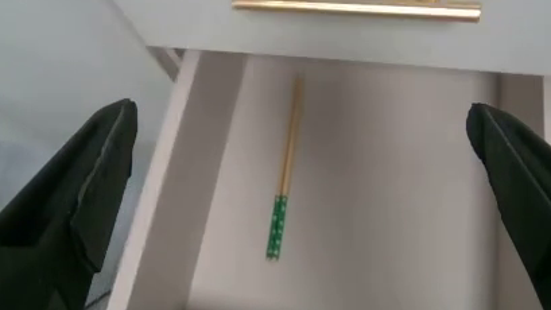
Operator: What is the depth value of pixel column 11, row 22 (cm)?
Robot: 33.9 centimetres
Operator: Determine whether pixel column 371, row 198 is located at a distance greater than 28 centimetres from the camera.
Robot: Yep
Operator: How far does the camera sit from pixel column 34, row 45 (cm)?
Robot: 36.6 centimetres
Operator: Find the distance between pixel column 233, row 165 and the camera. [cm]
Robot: 54.9 centimetres
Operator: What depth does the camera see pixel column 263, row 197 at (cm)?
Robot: 53.6 centimetres
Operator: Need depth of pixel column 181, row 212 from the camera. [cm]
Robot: 46.7 centimetres
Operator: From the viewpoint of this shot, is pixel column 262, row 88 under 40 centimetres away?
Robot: Nope
